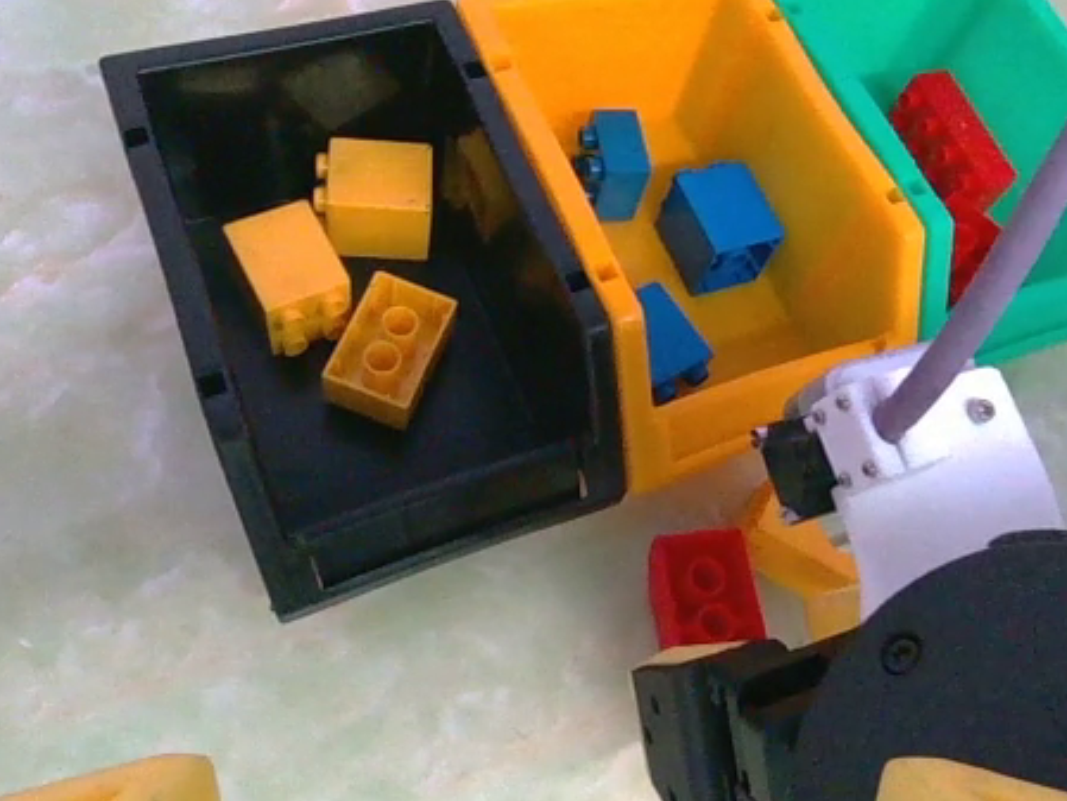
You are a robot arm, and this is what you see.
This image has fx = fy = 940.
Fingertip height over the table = 21.9 cm.
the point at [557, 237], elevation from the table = 7.8 cm.
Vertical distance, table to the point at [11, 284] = 0.0 cm.
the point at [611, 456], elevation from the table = 4.3 cm.
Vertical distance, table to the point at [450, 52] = 7.8 cm.
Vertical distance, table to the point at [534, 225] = 7.8 cm.
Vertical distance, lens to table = 31.6 cm.
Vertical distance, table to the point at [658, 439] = 4.5 cm.
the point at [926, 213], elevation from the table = 8.0 cm.
